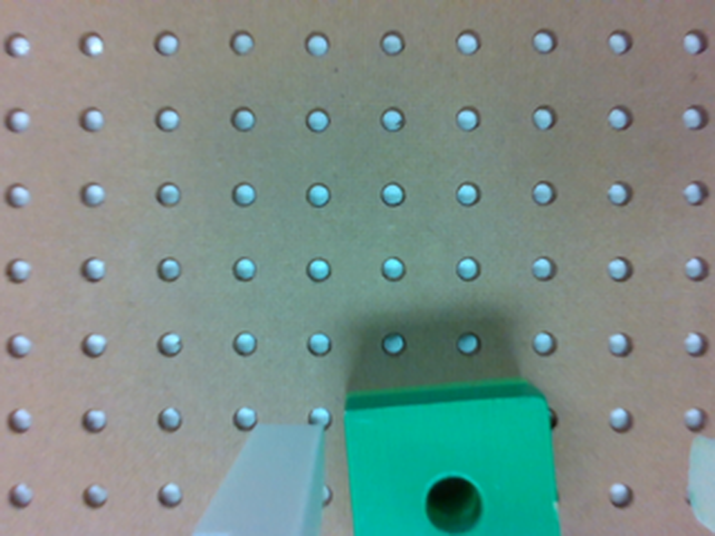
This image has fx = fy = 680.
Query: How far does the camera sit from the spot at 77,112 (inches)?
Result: 9.1
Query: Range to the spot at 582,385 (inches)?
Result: 9.1
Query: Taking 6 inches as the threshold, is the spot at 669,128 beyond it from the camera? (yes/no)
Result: yes
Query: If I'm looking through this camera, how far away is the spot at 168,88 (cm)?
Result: 23.1
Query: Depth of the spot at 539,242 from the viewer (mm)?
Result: 231
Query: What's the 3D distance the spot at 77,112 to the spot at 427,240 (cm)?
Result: 12.5
